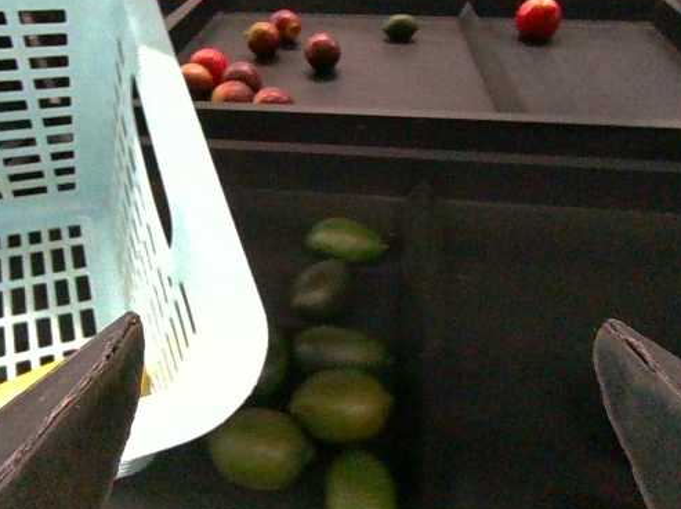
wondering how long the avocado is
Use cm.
Maybe 8.9 cm.

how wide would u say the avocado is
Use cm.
Around 6.2 cm across.

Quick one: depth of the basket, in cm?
36.8 cm or so.

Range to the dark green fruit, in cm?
The dark green fruit sits about 123.6 cm away.

